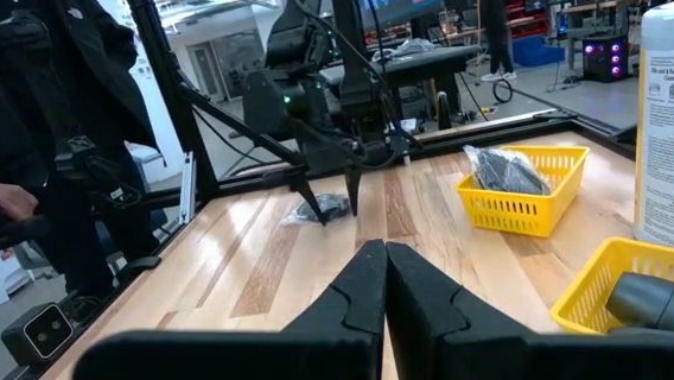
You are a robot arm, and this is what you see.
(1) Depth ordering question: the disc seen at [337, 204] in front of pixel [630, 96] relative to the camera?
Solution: yes
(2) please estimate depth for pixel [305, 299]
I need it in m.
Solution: 0.418m
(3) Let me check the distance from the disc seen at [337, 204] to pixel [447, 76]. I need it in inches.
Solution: 32.8in
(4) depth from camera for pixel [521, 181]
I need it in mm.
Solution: 434mm
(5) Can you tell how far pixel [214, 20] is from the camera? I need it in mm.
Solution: 4549mm
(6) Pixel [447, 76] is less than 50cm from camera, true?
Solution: no
